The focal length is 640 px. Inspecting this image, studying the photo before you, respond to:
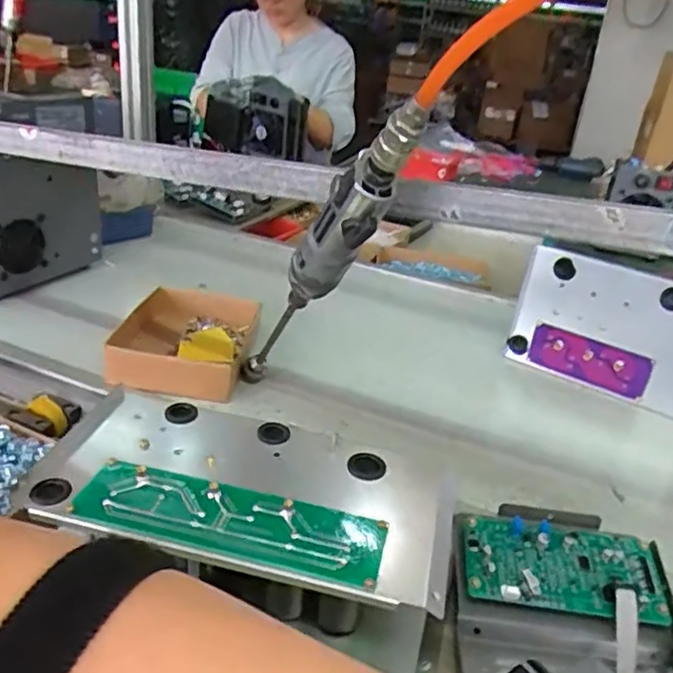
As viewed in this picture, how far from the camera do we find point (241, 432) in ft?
1.739

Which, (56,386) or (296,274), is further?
(56,386)

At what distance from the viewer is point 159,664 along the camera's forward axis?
0.146 m

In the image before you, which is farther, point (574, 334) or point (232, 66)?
point (232, 66)

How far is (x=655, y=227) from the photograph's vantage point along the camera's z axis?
397 mm

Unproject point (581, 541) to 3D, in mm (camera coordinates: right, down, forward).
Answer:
(184, 154, 485)

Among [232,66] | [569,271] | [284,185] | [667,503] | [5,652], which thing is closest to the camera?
[5,652]

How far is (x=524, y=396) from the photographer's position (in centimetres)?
79.3

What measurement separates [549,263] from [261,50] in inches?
58.57

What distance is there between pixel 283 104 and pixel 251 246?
1.801 ft

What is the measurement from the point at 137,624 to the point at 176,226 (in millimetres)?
1083

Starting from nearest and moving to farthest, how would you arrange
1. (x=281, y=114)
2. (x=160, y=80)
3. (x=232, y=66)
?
(x=281, y=114), (x=232, y=66), (x=160, y=80)

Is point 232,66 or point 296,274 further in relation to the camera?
point 232,66

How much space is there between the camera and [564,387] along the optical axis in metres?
0.804

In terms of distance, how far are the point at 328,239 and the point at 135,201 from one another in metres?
0.671

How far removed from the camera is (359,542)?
1.406 ft

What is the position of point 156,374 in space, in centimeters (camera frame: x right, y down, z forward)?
(-18.4, 3.8, 65.7)

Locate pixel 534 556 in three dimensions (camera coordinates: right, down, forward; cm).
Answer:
(14.4, 16.1, 46.9)

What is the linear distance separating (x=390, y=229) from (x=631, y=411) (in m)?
0.783

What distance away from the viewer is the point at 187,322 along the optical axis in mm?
806

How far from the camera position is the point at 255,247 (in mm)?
1073

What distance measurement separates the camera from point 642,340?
0.742m

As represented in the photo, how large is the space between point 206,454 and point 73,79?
2166 mm
